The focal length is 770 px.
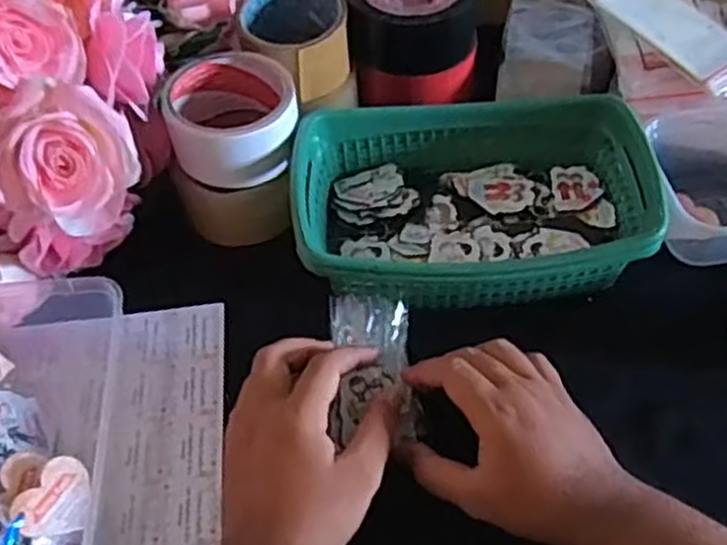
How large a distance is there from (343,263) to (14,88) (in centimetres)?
20.9

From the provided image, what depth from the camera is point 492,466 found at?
41.9cm

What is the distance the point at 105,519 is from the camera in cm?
46.3

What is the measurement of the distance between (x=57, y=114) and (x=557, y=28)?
1.361ft

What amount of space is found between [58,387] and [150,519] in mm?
129

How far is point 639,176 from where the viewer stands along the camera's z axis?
522 millimetres

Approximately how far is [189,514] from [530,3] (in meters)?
0.498

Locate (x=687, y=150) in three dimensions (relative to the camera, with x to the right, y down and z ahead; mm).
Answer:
(260, -97, 594)

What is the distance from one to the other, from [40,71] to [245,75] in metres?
0.151

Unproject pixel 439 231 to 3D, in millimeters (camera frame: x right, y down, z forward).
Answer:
(56, -29, 554)

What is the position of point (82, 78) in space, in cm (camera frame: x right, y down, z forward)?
(-16.6, -11.6, 48.6)

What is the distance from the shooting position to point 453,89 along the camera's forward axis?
2.125ft

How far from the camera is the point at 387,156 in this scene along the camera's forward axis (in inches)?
23.11

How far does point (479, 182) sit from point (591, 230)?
3.66 inches

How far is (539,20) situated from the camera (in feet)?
2.181

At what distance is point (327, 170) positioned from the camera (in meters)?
0.574

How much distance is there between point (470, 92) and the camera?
2.156 ft

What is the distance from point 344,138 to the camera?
0.576 metres
